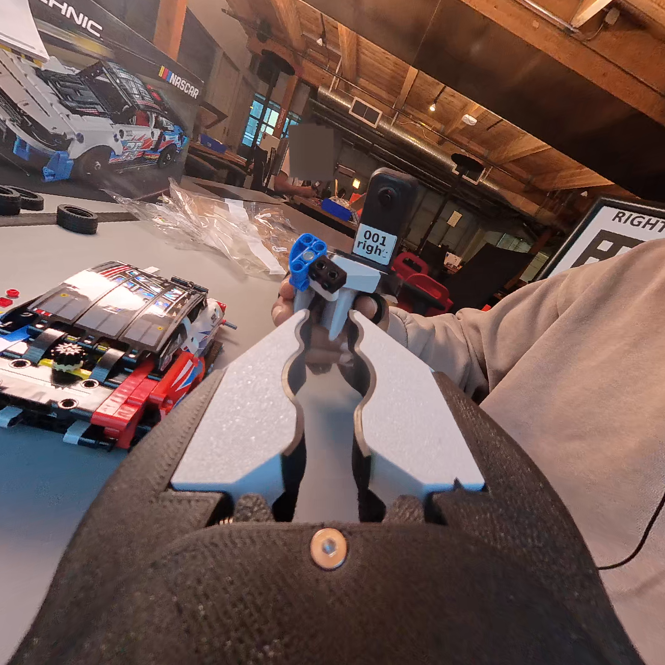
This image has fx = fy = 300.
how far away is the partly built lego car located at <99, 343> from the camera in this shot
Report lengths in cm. 18.2
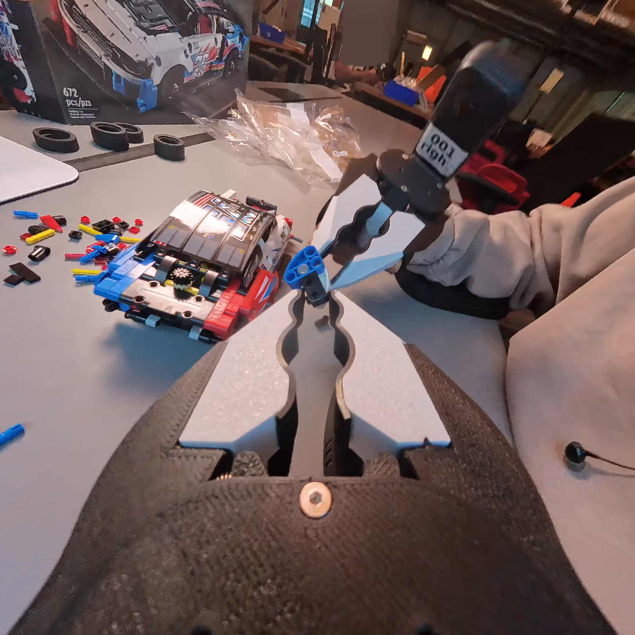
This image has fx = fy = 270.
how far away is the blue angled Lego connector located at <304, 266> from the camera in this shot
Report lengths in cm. 14.7
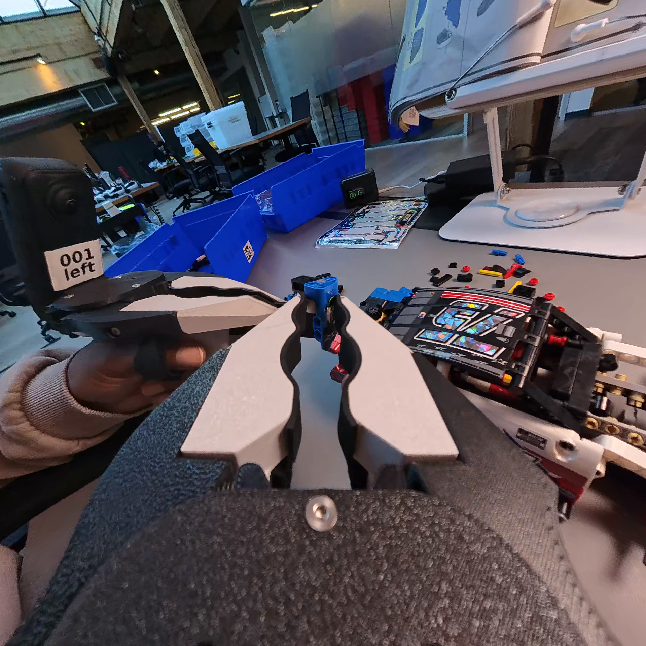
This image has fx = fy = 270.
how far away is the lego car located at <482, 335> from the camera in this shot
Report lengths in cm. 16.6
